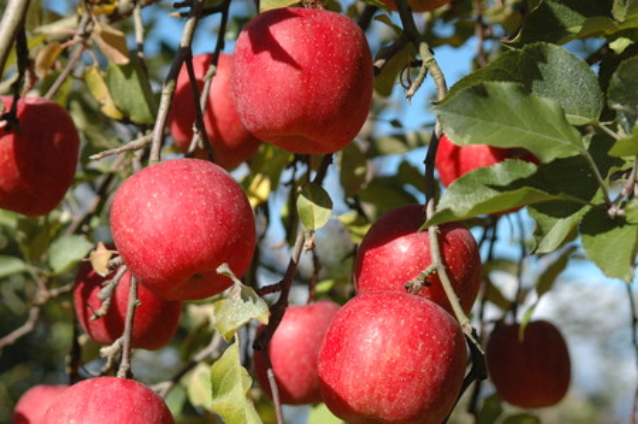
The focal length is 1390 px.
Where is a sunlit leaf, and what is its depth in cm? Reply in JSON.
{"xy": [509, 121], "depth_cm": 72.1}
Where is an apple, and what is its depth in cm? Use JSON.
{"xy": [302, 78], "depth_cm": 85.5}
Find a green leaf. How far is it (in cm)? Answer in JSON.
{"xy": [546, 78], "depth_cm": 76.3}
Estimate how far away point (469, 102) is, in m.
0.719
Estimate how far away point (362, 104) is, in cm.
87.0
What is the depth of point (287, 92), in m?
0.853
